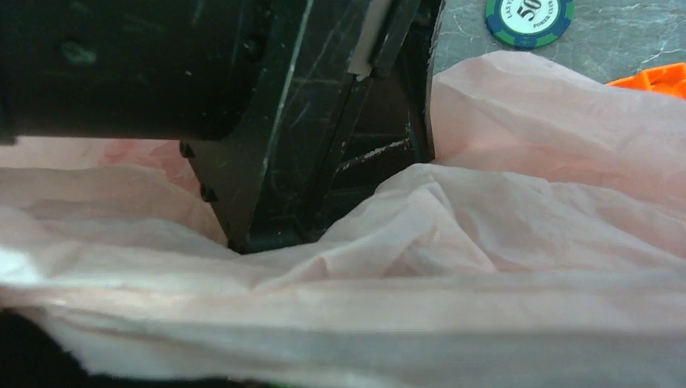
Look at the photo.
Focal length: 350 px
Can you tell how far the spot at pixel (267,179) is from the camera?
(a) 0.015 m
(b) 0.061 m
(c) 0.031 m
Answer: b
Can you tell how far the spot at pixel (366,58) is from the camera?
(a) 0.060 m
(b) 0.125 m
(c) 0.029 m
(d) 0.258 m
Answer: a
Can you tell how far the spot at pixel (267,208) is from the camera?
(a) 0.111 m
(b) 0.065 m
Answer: b
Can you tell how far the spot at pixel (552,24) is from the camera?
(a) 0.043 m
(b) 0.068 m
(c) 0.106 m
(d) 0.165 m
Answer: d
